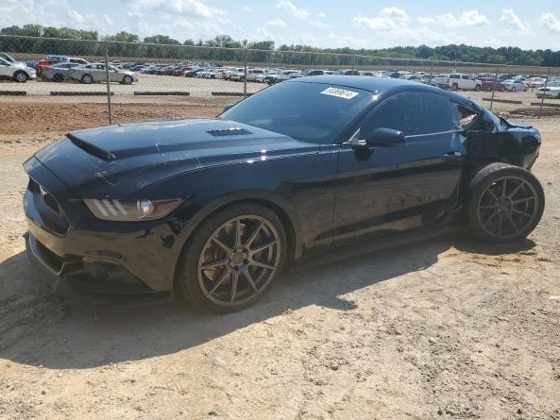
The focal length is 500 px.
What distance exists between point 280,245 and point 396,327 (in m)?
0.97

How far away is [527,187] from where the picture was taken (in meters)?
4.96

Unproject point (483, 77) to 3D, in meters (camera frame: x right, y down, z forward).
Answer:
(19.13, -12.40, 46.61)

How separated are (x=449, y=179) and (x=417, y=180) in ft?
1.40

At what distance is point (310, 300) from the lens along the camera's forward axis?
12.2 ft

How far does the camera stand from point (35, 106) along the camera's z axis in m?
14.1

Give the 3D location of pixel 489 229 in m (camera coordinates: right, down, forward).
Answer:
(2.05, 0.19, 4.87)

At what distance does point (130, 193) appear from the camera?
116 inches

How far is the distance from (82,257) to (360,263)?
7.91ft

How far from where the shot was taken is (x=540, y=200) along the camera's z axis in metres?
5.00

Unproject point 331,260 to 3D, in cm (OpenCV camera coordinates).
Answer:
(41, 40, 394)

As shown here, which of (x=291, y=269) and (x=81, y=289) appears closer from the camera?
(x=81, y=289)

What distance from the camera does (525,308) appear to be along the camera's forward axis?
3.76 metres

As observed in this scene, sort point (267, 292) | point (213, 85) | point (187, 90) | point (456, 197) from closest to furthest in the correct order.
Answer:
point (267, 292), point (456, 197), point (187, 90), point (213, 85)

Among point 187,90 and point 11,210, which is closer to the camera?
point 11,210

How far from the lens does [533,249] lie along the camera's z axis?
4.98 m

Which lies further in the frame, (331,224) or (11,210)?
(11,210)

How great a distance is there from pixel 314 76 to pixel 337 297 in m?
2.25

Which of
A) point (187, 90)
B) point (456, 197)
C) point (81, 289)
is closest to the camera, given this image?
point (81, 289)

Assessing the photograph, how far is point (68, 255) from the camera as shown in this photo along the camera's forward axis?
2.98 m

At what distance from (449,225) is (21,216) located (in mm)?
4276

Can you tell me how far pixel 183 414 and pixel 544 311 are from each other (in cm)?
277

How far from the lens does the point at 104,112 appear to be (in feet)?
43.5
